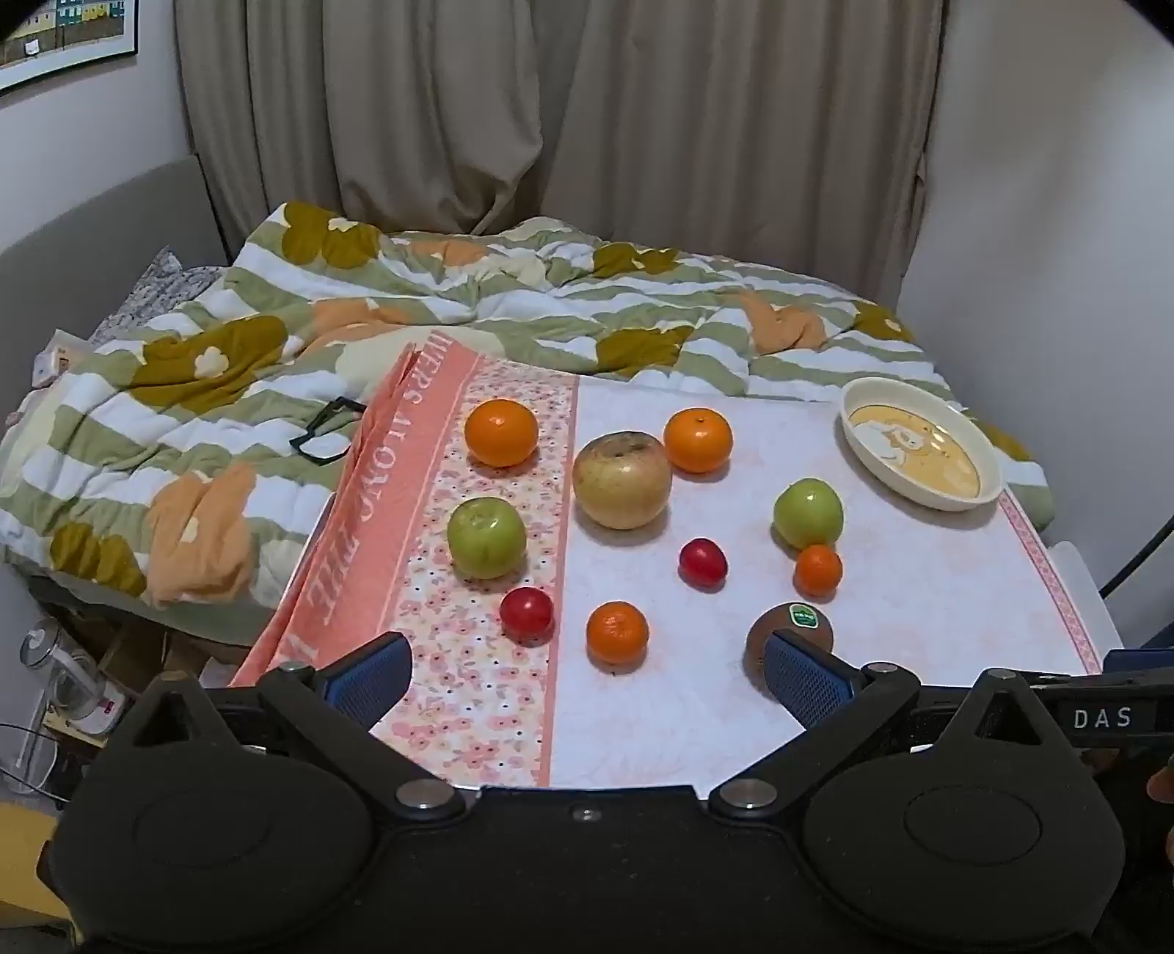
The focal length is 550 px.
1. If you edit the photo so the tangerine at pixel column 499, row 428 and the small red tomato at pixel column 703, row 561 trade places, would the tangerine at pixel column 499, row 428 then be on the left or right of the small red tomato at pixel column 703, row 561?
Right.
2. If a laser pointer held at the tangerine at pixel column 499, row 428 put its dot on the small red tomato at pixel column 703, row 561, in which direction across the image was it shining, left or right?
Right.
